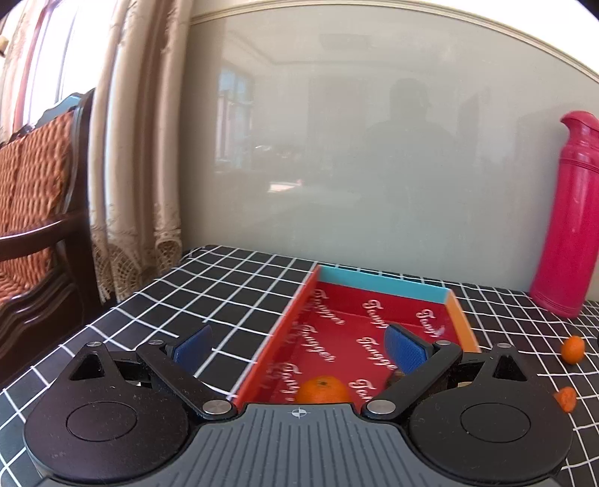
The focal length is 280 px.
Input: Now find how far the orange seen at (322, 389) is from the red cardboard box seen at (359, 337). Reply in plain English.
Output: Close to 13.2cm.
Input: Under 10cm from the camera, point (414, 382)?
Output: yes
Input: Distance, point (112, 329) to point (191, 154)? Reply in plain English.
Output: roughly 43.4cm
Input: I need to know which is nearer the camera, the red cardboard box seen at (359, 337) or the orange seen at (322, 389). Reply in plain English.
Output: The nearer one is the orange.
